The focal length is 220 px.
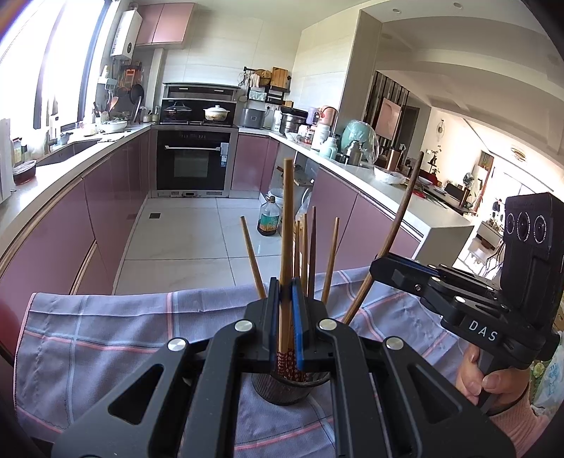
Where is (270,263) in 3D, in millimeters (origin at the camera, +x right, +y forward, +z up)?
(-101, 1610, -265)

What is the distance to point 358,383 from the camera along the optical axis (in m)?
0.05

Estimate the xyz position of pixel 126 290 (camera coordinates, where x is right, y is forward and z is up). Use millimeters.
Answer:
(-954, 1018, -382)

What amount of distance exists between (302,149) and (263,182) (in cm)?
97.5

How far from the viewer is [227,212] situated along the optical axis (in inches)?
83.28

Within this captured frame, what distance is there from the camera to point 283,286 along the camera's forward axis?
0.384 ft

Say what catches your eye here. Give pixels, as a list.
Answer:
- mesh holder (282, 391)
- light chopstick (287, 247)

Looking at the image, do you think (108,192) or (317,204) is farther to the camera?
(317,204)

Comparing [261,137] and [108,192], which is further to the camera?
[261,137]

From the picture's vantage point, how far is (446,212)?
90.2cm

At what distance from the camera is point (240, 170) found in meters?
2.27

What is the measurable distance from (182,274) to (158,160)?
4.276 ft

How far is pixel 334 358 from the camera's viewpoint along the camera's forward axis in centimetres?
6.4

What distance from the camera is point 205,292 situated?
334 millimetres

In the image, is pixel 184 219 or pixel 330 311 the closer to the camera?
pixel 330 311

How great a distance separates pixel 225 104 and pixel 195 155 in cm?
73.0

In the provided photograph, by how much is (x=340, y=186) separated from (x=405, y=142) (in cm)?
368.4

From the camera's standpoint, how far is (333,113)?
1555 millimetres
